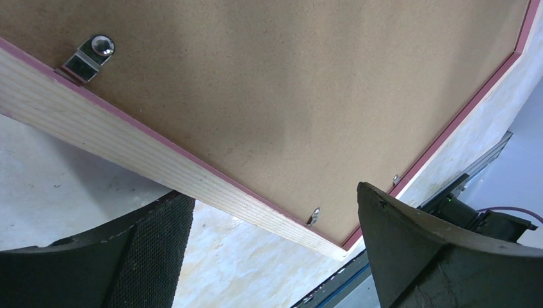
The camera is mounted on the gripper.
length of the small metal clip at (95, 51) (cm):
1.7
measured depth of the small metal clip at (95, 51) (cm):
8.9
